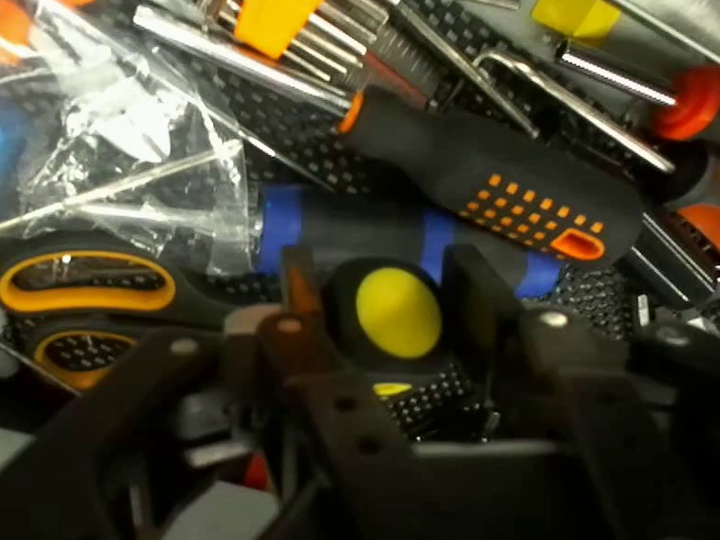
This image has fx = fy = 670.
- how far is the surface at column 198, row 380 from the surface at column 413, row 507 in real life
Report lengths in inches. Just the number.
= 2.0
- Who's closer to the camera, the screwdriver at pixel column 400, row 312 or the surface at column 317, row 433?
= surface at column 317, row 433
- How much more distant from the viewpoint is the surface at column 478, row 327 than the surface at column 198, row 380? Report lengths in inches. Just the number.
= 1.3
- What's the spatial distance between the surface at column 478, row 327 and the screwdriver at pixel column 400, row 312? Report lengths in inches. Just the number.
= 0.7
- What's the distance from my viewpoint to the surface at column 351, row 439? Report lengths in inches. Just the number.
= 3.4
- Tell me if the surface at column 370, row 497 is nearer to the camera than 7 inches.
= yes
